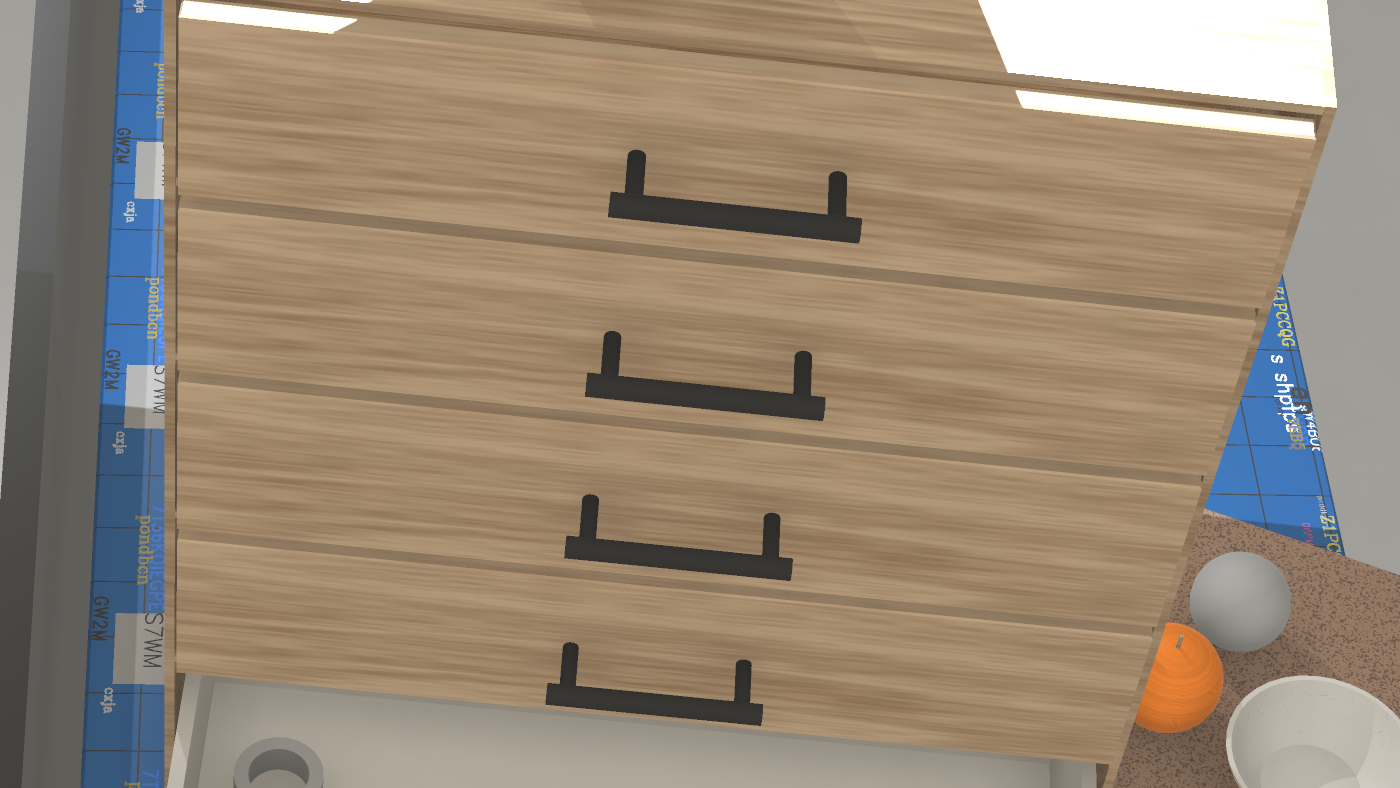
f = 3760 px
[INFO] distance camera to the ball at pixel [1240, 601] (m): 2.09
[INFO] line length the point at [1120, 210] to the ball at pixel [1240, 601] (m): 0.53
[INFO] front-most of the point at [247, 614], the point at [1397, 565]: point at [247, 614]
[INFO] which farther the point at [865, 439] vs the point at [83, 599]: point at [83, 599]
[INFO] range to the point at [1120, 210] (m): 1.62
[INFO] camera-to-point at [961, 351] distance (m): 1.69
